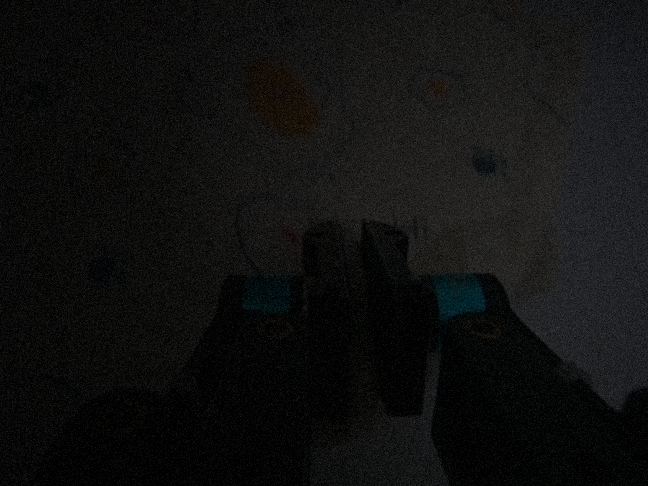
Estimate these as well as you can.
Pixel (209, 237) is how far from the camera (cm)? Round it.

15 centimetres

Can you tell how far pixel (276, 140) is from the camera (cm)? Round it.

18 centimetres

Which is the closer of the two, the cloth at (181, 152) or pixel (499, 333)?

pixel (499, 333)

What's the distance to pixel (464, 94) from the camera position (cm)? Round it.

21 centimetres

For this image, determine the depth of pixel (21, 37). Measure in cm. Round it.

20 centimetres

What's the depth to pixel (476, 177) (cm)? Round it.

18 centimetres

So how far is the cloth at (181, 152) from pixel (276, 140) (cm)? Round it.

4 centimetres

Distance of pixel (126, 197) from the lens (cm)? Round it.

16 centimetres

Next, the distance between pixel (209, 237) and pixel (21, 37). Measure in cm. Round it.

14 centimetres

